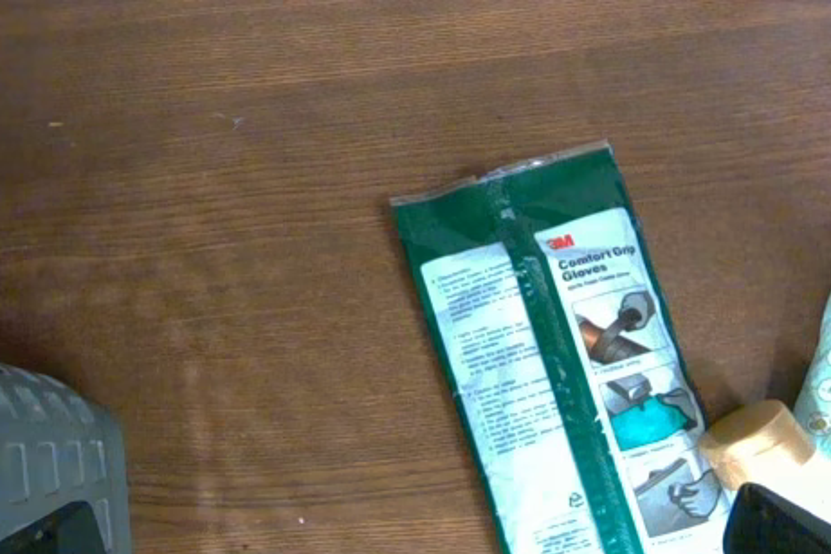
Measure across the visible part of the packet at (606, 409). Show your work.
True size ≈ 12.7 cm
Edge pixels: (473, 451), (688, 384)
Apparent size = sqrt((688 - 473)^2 + (451 - 384)^2) = 225 px
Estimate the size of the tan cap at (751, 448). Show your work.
True size ≈ 4.7 cm
Edge pixels: (715, 473), (795, 420)
Apparent size = sqrt((795 - 715)^2 + (473 - 420)^2) = 96 px
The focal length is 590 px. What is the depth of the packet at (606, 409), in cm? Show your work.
Distance from the camera = focal length * true size / apparent size = 590 * 12.7 / 225 = 33.3 cm
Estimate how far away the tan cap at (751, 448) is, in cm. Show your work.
Distance from the camera = focal length * true size / apparent size = 590 * 4.7 / 96 = 28.9 cm
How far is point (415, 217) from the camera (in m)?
0.361
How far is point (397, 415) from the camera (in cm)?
35.1
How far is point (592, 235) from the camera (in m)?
0.347
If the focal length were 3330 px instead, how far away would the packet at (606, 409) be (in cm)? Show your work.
Distance from the camera = focal length * true size / apparent size = 3330 * 12.7 / 225 = 188.0 cm
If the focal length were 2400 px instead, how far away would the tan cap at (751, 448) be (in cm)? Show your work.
Distance from the camera = focal length * true size / apparent size = 2400 * 4.7 / 96 = 117.5 cm
